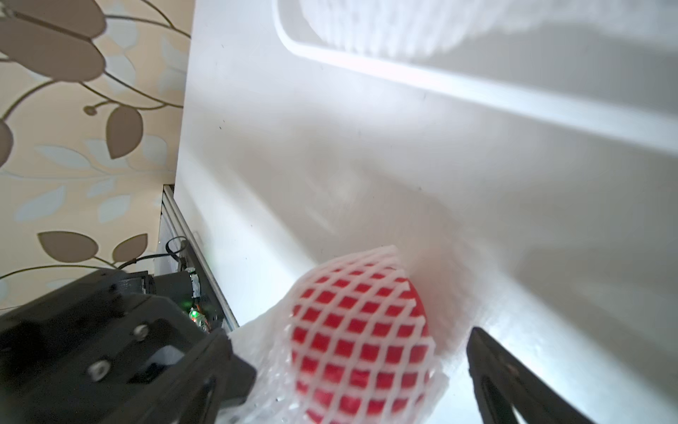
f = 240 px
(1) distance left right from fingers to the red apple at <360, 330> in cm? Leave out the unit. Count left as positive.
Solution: -0.7
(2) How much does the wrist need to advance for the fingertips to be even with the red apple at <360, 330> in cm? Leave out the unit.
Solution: 1.3
